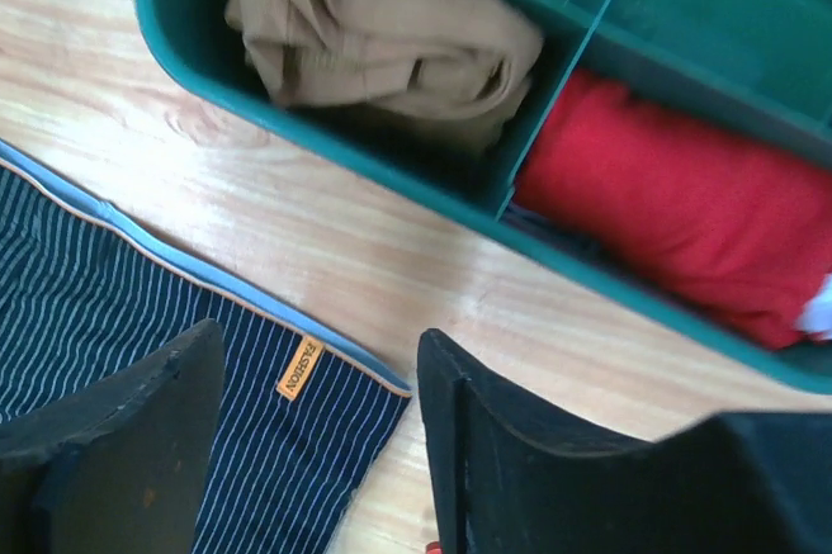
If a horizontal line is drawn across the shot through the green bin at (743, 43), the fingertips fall below it.
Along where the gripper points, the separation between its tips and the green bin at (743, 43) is 11 centimeters.
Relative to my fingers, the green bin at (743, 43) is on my right.
